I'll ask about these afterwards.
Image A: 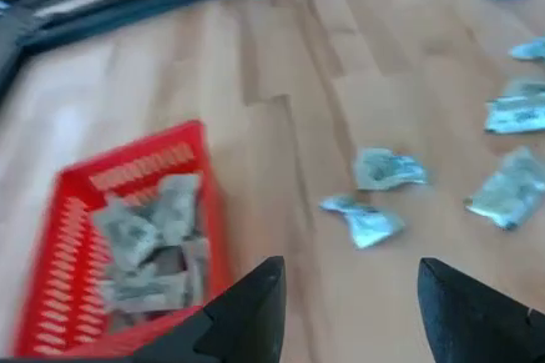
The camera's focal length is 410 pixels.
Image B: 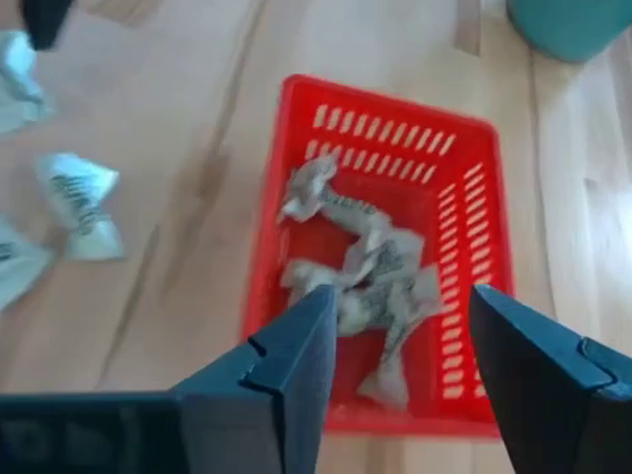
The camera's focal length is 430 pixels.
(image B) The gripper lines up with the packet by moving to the left.
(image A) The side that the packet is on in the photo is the right.
